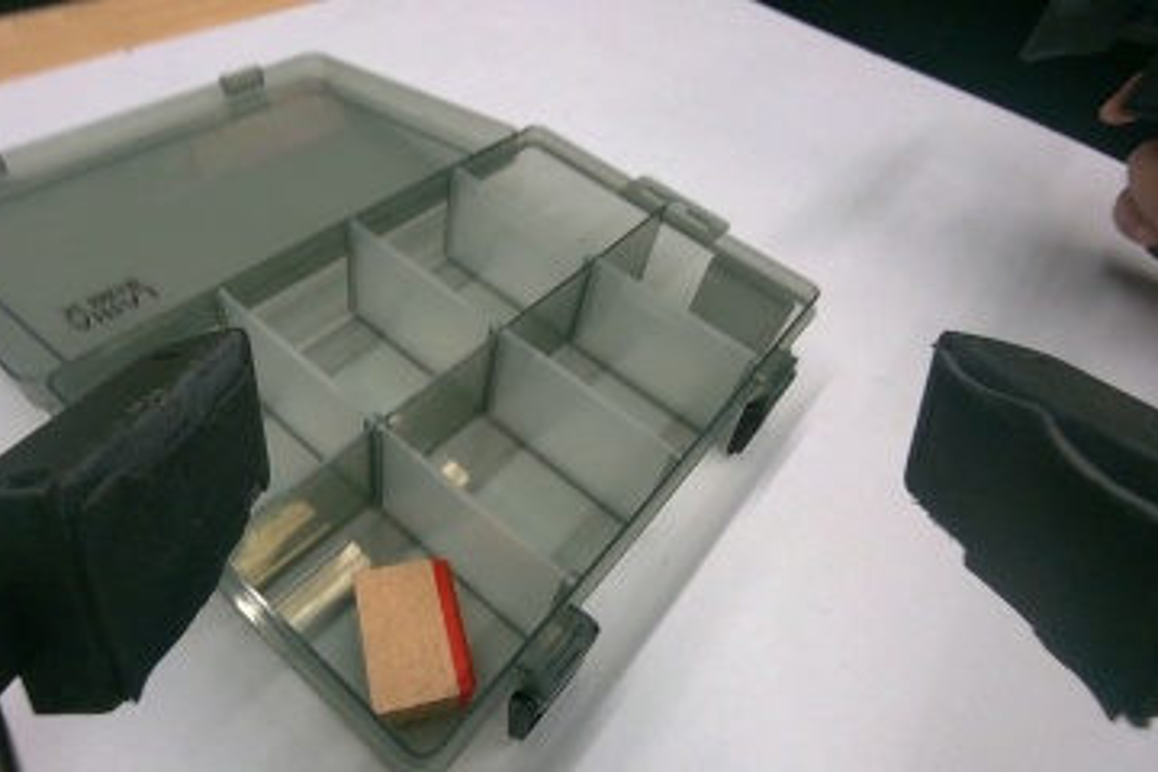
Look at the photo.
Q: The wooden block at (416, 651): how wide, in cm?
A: 2.3
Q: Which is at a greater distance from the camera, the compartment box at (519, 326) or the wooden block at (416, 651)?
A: compartment box
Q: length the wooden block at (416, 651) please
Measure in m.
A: 0.037
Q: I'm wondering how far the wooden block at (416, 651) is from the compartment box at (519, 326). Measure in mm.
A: 97
